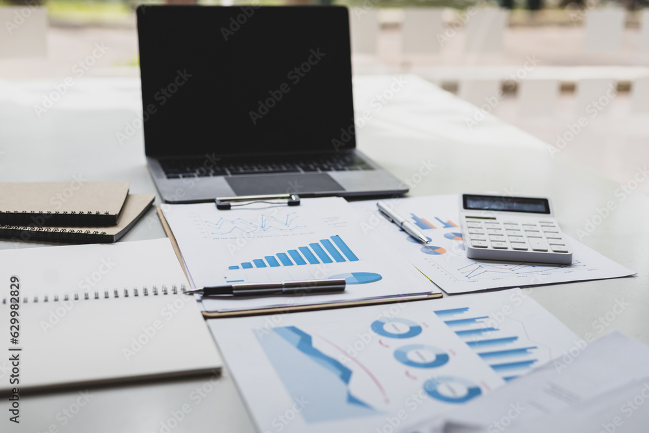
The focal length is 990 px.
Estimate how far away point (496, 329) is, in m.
0.824
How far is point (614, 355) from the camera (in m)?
0.781
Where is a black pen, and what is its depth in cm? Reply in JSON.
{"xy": [273, 288], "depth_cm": 85.9}
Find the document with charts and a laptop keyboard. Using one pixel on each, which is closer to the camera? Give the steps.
Document with charts: at (455, 256), depth ≈ 95.9 cm
Laptop keyboard: at (260, 165), depth ≈ 119.5 cm
Depths: 95.9 < 119.5
Closer: document with charts
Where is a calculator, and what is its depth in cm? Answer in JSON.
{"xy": [512, 229], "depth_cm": 98.5}
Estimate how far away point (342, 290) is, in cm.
87.1
